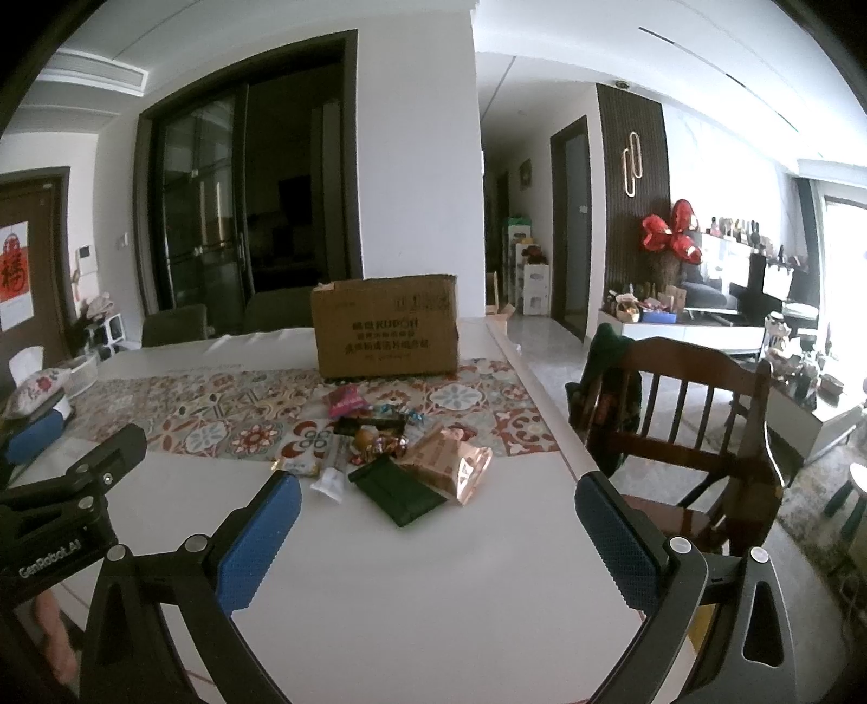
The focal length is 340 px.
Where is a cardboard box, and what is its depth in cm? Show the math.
Location: (385, 330)
Endpoints: (314, 331), (457, 323)
Apparent size = sqrt((457 - 314)^2 + (331 - 323)^2) = 143 px
Real size: about 22.8 cm
Distance = focal length * real size / apparent size = 340 * 22.8 / 143 = 54.2 cm
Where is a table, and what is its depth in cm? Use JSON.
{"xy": [434, 568], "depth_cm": 22.7}
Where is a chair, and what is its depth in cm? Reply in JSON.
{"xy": [691, 363], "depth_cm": 45.5}
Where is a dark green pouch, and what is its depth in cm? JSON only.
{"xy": [399, 490], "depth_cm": 29.5}
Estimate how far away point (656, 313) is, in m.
2.026
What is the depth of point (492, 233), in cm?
420.0
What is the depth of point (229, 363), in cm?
65.7
